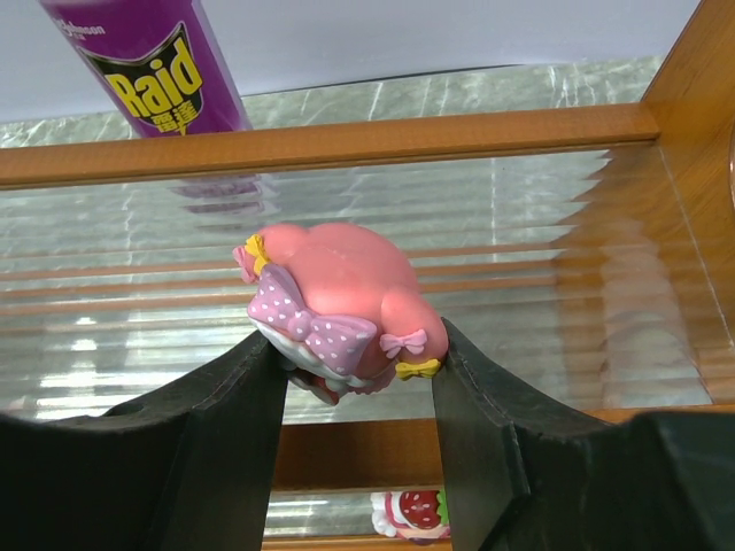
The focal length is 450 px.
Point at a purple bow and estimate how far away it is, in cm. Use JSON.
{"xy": [338, 339], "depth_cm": 11.0}
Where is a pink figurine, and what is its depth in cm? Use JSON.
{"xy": [338, 303], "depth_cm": 11.5}
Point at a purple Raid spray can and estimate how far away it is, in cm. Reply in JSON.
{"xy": [152, 51], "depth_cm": 20.6}
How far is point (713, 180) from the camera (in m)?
0.153
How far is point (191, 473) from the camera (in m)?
0.067
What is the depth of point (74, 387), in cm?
31.2
